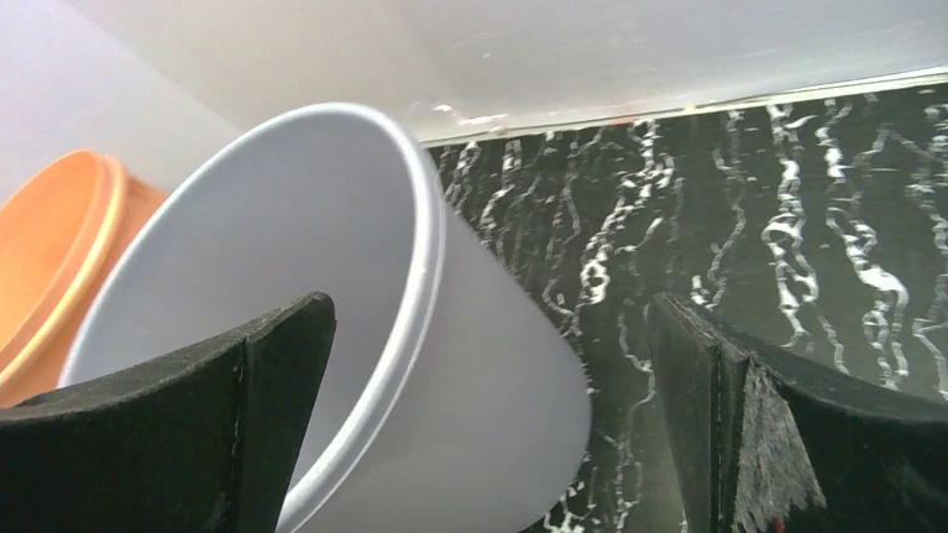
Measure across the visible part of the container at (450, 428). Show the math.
Physical size ≈ 33.7 cm
Opposite edges: (162, 208), (569, 483)
Size in pixels = √((569 - 162)² + (483 - 208)²) = 491 px
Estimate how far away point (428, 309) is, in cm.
21.2
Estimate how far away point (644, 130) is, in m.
0.541
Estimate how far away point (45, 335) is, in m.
0.374
